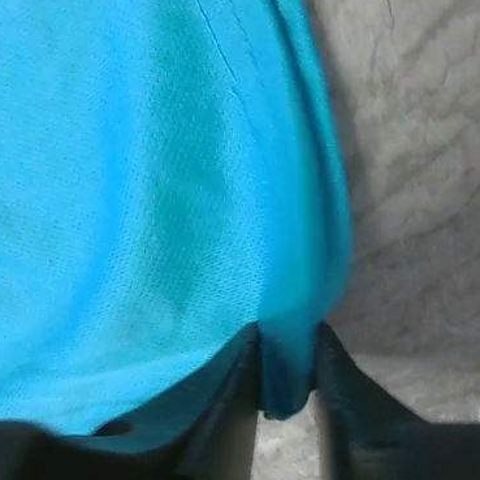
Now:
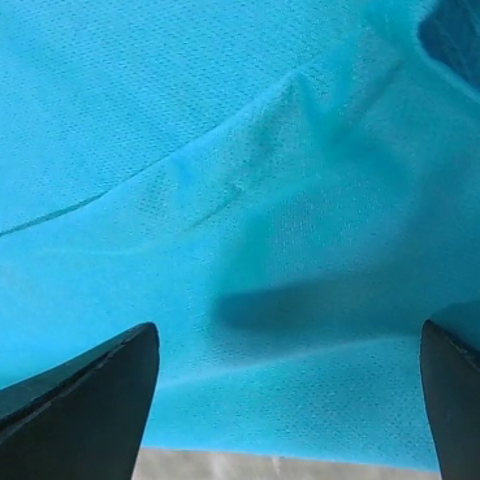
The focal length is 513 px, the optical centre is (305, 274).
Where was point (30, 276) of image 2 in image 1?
out of view
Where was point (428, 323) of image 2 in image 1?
moved
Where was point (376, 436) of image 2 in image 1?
hidden
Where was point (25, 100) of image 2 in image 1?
out of view
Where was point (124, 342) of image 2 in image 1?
on the gripper
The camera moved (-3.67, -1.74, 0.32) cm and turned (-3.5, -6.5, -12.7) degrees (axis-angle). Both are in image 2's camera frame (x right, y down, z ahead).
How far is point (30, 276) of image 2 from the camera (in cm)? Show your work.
Same point in image 1: out of view, so can't triangulate
Depth by eye: about 19.5 cm
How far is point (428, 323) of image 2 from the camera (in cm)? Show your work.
Same point in image 1: it moved, so can't triangulate
Depth by eye: about 14.2 cm
